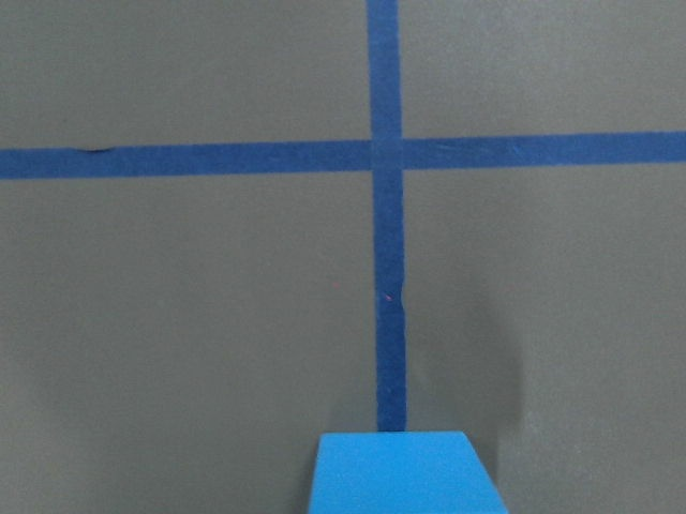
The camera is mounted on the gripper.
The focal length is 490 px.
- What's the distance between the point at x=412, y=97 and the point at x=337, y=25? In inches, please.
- Best guess: 1.3in.
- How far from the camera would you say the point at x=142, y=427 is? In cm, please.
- It's 17.0cm away.
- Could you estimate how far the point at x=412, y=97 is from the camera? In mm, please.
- It's 161mm away.
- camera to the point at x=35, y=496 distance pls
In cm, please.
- Around 17.2cm.
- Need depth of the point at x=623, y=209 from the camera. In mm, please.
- Roughly 162mm from the viewpoint.
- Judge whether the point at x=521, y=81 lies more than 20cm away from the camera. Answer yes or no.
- No
